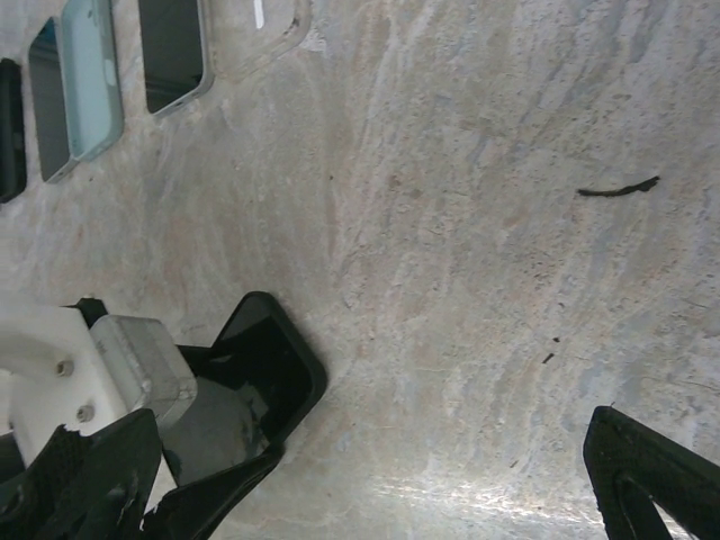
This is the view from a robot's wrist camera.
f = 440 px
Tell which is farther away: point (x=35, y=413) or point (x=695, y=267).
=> point (x=35, y=413)
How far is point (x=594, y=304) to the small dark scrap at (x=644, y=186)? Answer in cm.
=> 4
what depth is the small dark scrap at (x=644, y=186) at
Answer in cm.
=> 15
